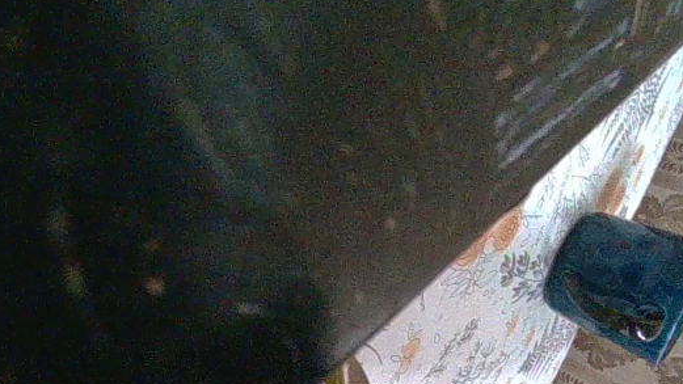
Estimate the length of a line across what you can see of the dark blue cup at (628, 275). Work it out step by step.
True size ≈ 8.2 cm
Endpoints: (598, 334), (653, 228)
Size in the image = √((653 − 598)² + (334 − 228)²) = 119 px
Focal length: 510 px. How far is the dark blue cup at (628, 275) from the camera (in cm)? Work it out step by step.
Depth = focal length × true size / size in the image = 510 × 8.2 / 119 = 35.1 cm
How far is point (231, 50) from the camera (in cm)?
4.3
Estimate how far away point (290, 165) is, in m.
0.050
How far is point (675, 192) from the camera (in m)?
0.535
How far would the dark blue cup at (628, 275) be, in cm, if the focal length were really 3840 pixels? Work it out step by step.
Depth = focal length × true size / size in the image = 3840 × 8.2 / 119 = 264.6 cm
